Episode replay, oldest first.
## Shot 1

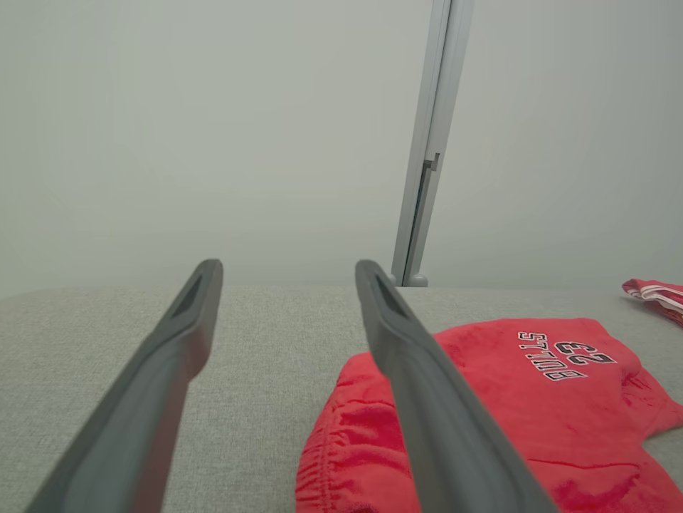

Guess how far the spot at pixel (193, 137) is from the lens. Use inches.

around 24.7 in

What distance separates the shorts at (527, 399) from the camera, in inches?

around 10.7 in

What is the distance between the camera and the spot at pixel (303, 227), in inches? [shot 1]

around 28.9 in

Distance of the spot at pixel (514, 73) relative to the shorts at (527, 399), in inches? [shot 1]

around 24.0 in

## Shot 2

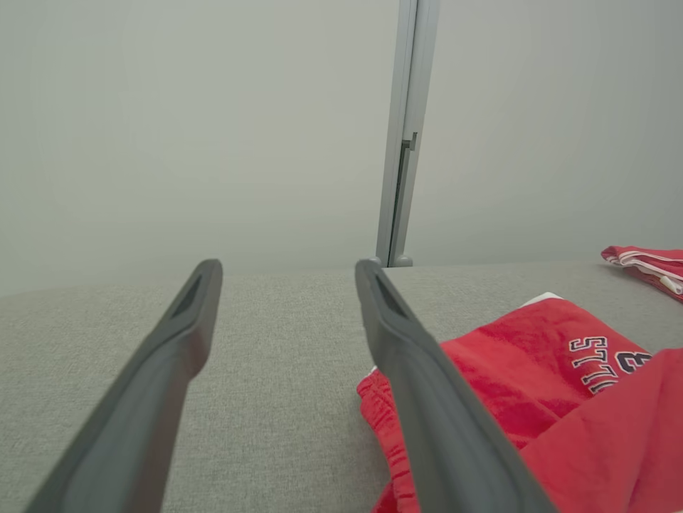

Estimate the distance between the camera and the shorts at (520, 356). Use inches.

around 11.5 in

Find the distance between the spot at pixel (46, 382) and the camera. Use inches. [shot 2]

around 10.2 in

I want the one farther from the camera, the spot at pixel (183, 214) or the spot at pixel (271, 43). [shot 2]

the spot at pixel (183, 214)

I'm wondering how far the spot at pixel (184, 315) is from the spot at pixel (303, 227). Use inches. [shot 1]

around 26.2 in

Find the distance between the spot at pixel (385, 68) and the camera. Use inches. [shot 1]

around 24.5 in

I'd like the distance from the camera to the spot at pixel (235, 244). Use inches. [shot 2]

around 28.8 in

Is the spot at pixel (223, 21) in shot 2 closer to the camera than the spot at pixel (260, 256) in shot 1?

yes

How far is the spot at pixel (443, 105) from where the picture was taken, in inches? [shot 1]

around 26.2 in

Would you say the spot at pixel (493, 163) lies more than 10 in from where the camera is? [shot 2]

yes

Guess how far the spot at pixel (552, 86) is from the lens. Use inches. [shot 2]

around 27.4 in

